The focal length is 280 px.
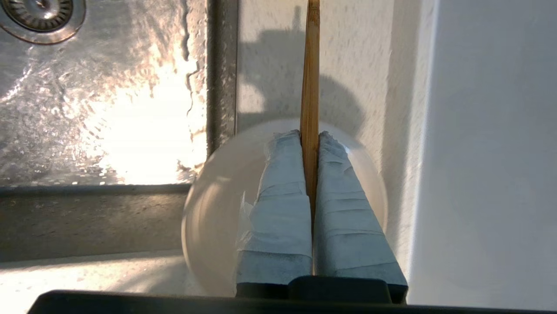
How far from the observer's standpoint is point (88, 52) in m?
0.414

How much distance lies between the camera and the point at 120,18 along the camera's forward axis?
1.381 feet

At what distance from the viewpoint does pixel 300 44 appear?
282 millimetres

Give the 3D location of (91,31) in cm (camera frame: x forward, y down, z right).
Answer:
(41.4, -18.8, -28.2)

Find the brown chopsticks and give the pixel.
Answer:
(311, 78)

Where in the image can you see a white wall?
[491, 153]

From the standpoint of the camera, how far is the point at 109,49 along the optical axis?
42.0 cm

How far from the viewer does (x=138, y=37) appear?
427mm

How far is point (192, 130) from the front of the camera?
0.458 m

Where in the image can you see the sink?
(109,109)

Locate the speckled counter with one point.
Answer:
(348, 65)

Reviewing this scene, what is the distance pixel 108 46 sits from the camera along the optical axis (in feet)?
1.376

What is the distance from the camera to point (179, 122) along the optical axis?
1.483 feet

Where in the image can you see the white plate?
(217,209)
